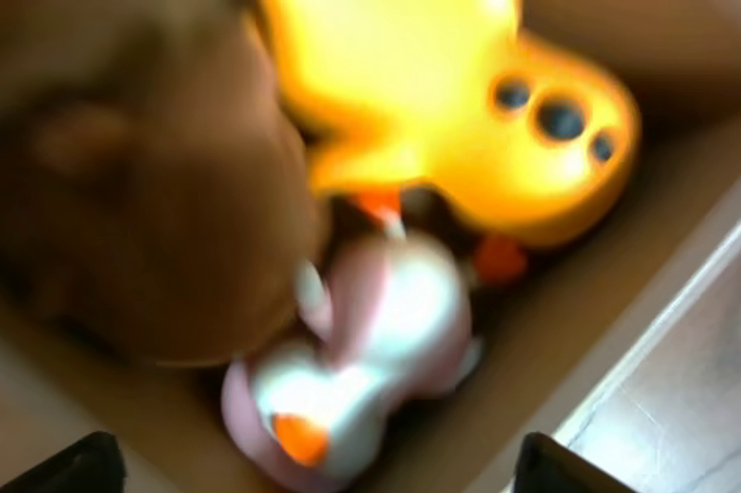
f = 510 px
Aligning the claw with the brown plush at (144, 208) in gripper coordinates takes 4 cm left and 3 cm up.
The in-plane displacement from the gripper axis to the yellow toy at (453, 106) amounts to 4 cm right and 5 cm up.
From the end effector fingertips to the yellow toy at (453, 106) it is 11 cm.
